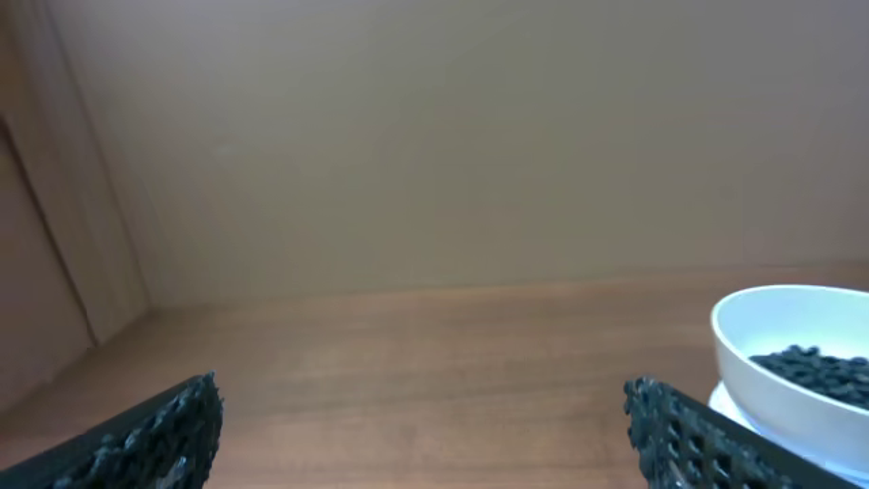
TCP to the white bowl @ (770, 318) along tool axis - 237 millimetres.
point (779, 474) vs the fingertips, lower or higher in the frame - Lower.
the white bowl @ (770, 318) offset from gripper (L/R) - Right: 286 millimetres.
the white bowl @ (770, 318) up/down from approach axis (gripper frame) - Down: 148 millimetres.
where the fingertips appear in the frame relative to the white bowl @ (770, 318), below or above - Below.
